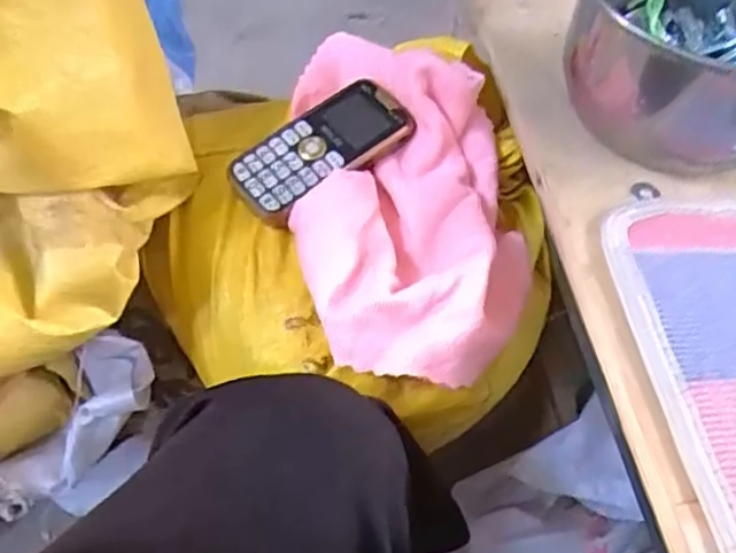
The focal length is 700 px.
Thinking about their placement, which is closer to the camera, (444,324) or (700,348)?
(700,348)

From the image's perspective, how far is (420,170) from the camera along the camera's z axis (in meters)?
0.490

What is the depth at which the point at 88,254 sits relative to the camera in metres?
0.409

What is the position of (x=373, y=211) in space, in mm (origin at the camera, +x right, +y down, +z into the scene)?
(4, -43, 464)

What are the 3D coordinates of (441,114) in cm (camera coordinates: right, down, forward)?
(5.2, -11.4, 49.5)

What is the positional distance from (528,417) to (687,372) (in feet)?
0.746

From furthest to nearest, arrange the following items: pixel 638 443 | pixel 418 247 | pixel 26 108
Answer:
pixel 418 247 > pixel 26 108 > pixel 638 443

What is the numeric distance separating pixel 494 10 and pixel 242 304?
33.3cm

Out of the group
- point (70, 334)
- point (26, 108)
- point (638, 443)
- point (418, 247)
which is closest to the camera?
point (638, 443)

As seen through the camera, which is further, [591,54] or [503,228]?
[503,228]

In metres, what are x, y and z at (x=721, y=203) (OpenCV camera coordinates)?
(0.220, -0.045, 0.431)

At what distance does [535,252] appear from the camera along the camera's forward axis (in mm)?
511

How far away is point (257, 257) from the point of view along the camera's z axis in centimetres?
45.8

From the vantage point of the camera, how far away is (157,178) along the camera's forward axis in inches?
18.59

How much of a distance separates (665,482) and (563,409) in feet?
0.820

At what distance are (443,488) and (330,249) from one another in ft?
0.643

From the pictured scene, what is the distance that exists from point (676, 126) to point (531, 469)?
0.253 metres

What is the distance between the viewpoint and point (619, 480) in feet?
1.520

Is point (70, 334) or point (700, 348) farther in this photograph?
point (70, 334)

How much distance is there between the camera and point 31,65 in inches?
15.37

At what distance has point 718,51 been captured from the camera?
18.87 inches

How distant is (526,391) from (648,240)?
20.0 centimetres

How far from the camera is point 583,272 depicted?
0.386 metres
